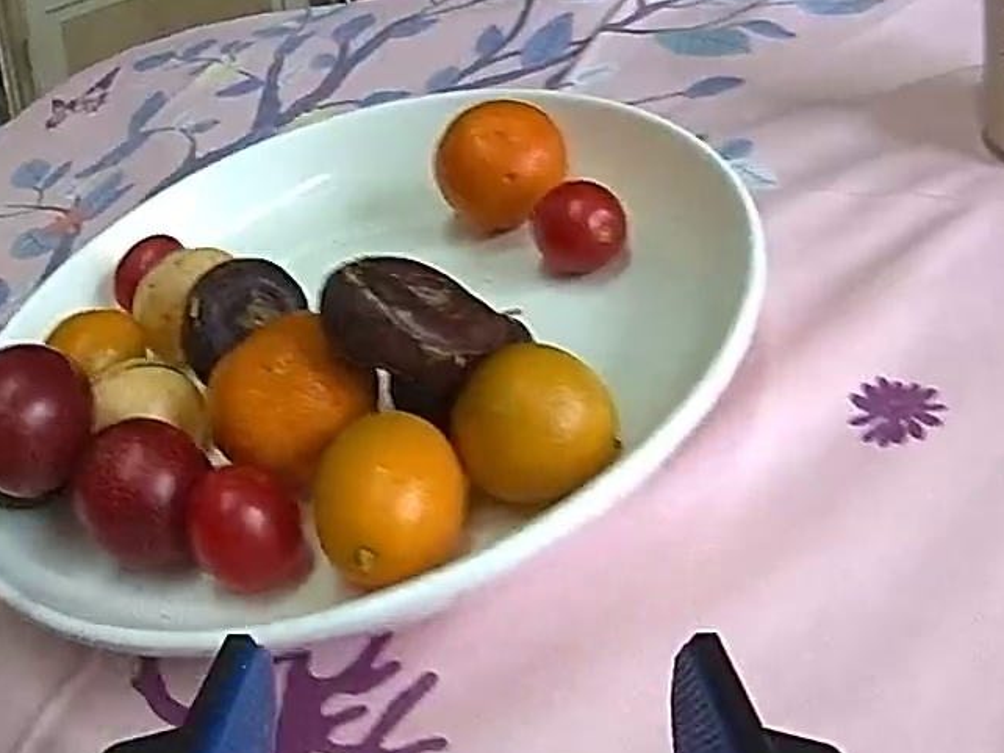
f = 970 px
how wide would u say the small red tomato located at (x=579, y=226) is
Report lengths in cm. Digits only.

2.9

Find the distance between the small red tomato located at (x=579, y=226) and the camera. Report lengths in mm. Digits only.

287

